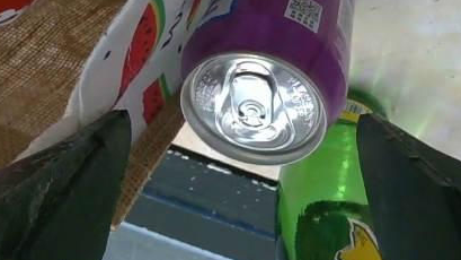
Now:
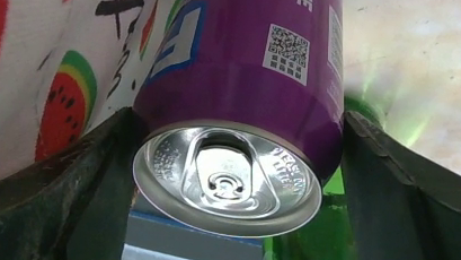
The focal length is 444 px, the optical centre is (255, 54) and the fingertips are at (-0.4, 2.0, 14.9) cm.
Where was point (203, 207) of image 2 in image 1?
[231, 136]
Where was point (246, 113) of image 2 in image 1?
[272, 48]
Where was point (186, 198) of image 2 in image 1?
[219, 126]
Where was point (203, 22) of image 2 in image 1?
out of view
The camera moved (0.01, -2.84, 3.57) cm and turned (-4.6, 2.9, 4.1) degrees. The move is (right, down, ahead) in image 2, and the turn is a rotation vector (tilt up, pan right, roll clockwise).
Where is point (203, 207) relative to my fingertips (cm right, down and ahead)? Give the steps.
Match in image 1: (231, 136)
Lens distortion: small
Corrected for the turn = (231, 136) rotated by (4.6, -2.9, -4.1) degrees = (213, 102)
Shift in y = 102 - 207 = -105 px
Pixels from centre = 102 - 54 = 48 px
Depth = (focal length × move down - pixels from centre × move ahead) / shift = (444 × (-2.84) - 48 × 3.57) / (-105) = (-1260.96 - 171.36) / (-105) = -1432.32 / (-105) = 13.6 cm
Right of the camera = (x - centre x) × depth / focal length = (203 - 255) × 13.6 / 444 = -1.6 cm
Down from the camera = (y - centre y) × depth / focal length = (207 - 54) × 13.6 / 444 = 4.7 cm
Offset = (right, down, depth) - fingertips = (-1.6, 4.7, 13.6) - (-0.4, 2.0, 14.9) = (-1.2, 2.7, -1.3) cm
Would the fingertips close on that exact spot? maybe
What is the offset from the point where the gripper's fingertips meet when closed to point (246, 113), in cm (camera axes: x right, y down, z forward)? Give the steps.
Match in image 1: (272, 48)
Lens distortion: small
Corrected for the turn = (272, 48) rotated by (4.6, -2.9, -4.1) degrees = (248, 12)
Shift in y = 12 - 113 = -101 px
Pixels from centre = 12 - 54 = -42 px
Depth = (focal length × move down - pixels from centre × move ahead) / shift = (444 × (-2.84) - (-42) × 3.57) / (-101) = (-1260.96 - (-149.94)) / (-101) = -1111.02 / (-101) = 11.0 cm
Right of the camera = (x - centre x) × depth / focal length = (246 - 255) × 11.0 / 444 = -0.2 cm
Down from the camera = (y - centre y) × depth / focal length = (113 - 54) × 11.0 / 444 = 1.5 cm
Offset = (right, down, depth) - fingertips = (-0.2, 1.5, 11.0) - (-0.4, 2.0, 14.9) = (0.2, -0.5, -3.9) cm
Would the fingertips close on that exact spot? no
